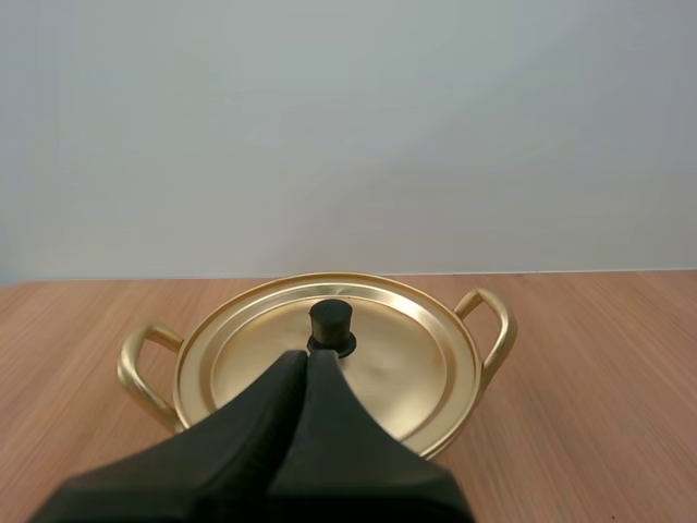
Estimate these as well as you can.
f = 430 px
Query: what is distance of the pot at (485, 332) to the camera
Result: about 363 mm
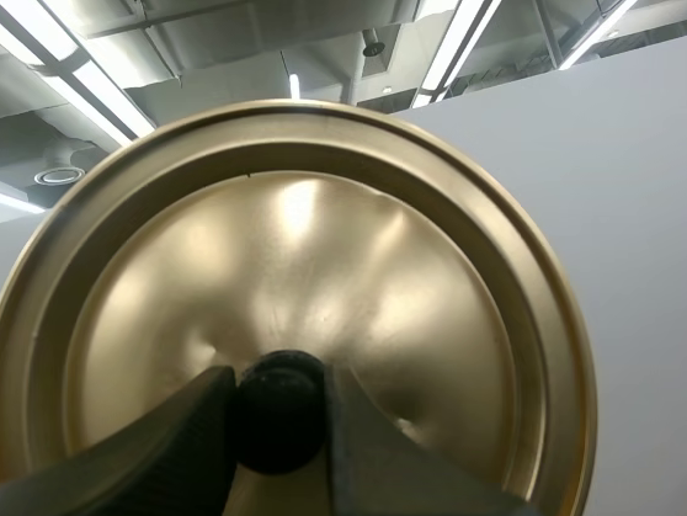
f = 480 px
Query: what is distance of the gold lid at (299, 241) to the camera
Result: about 155 mm
